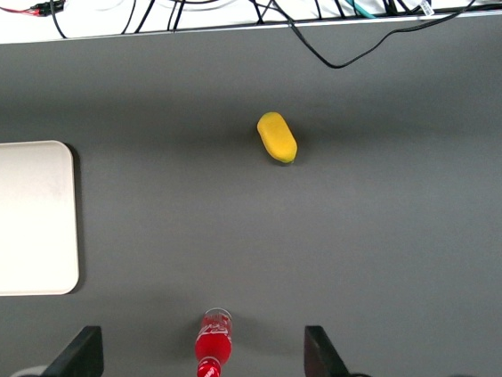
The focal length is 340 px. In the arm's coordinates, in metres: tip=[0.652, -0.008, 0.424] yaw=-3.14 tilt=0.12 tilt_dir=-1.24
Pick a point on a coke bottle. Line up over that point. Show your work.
Coke bottle: pixel (214, 338)
Going straight down, the gripper lands at: (227, 242)
Offset right in the picture ≈ -0.017 m
Offset up in the picture ≈ -0.123 m
Picture right, in the arm's axes = (cos(yaw), sin(yaw)) = (cos(-3.14), sin(-3.14)) = (-1.000, -0.002)
Picture up, in the arm's axes = (-sin(yaw), cos(yaw)) = (0.002, -1.000)
Move = offset right * picture right + offset up * picture up = -0.017 * (-1.000, -0.002) + (-0.123) * (0.002, -1.000) = (0.017, 0.123) m
Target = tip + move = (0.652, -0.008) + (0.017, 0.123) = (0.669, 0.115) m
Distance to move = sqrt(0.017^2 + 0.123^2) = 0.124 m
Lined up already (within 0.02 m)? 0.124 >= 0.02, so no
